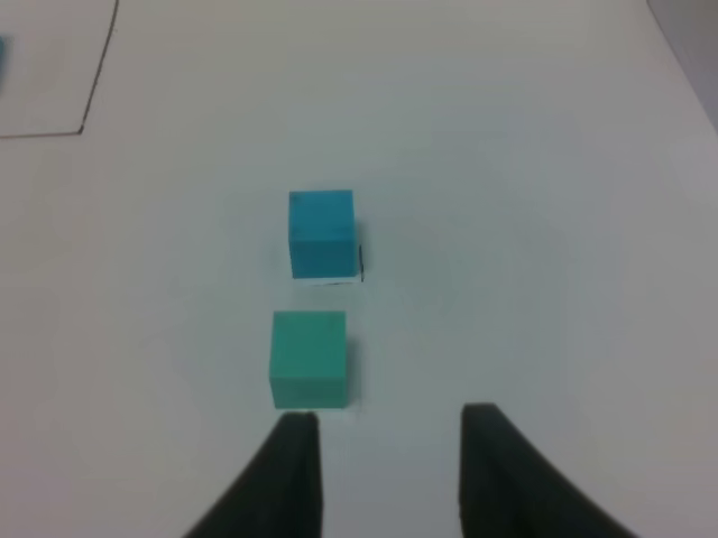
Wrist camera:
Operator: Can you estimate how wide the sky-blue cube at [322, 232] actually is?
(A) 0.07 meters
(B) 0.04 meters
Robot: B
Operator: Give me the depth of the sky-blue cube at [322, 232].
(A) 0.84 meters
(B) 0.41 meters
(C) 0.59 meters
(D) 1.19 meters
Robot: B
Operator: What's the minimum gripper opening that fits around the teal-green cube at [309, 359]?
(A) 0.04 meters
(B) 0.02 meters
Robot: A
Operator: What is the direct line distance between the sky-blue cube at [322, 232] and the teal-green cube at [309, 359]?
(A) 0.04 meters
(B) 0.02 meters
(C) 0.09 meters
Robot: C
